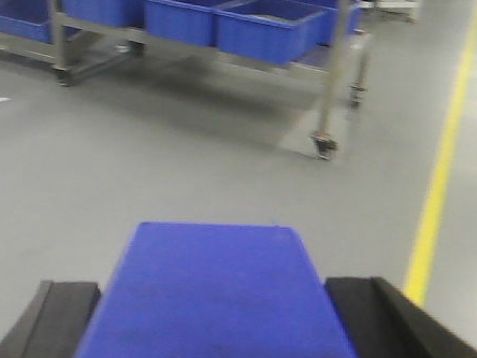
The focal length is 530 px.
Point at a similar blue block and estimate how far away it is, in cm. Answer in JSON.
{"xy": [215, 344], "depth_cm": 8.3}
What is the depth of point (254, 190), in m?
2.010
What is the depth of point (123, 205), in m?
1.902
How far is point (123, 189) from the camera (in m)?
1.989
